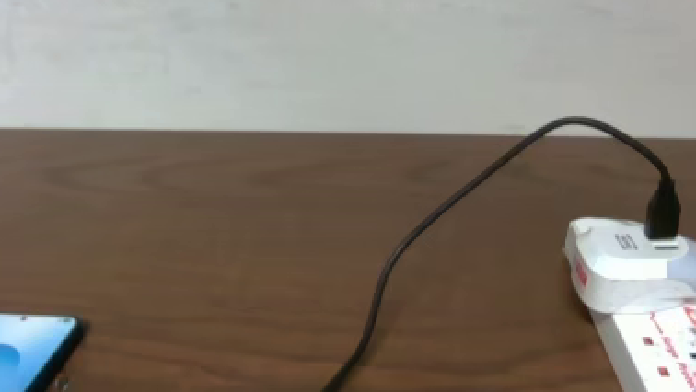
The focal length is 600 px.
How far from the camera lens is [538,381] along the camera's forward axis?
1.033ft

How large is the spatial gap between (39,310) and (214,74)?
0.994ft

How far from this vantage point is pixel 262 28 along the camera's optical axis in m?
0.581

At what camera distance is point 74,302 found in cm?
39.0

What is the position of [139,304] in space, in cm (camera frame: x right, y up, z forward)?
(-13.4, -7.0, 38.7)

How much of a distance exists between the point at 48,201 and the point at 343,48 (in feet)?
0.973

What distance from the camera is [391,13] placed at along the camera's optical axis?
1.846 feet

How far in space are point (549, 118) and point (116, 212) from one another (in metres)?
0.414

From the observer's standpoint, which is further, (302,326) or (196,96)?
(196,96)

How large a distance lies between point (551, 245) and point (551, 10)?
0.241 m

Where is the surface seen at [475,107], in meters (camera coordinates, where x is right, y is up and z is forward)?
(0.129, 0.088, 0.598)

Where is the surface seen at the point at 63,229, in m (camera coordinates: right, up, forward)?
(-0.221, -0.026, 0.472)

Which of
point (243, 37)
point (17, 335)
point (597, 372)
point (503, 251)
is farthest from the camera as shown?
point (243, 37)

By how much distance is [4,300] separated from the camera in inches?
15.52

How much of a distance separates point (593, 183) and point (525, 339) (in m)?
0.226

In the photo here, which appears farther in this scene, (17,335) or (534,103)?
(534,103)

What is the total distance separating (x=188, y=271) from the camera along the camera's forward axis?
417mm

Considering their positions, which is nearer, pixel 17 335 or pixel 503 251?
pixel 17 335

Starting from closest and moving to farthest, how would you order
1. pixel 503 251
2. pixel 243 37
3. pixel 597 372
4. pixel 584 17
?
pixel 597 372 < pixel 503 251 < pixel 584 17 < pixel 243 37

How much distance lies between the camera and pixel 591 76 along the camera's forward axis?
0.572 metres

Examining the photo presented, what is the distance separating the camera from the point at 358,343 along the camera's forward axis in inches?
13.72

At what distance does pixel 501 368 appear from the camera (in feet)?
1.064

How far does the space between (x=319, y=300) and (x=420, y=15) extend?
0.307 meters
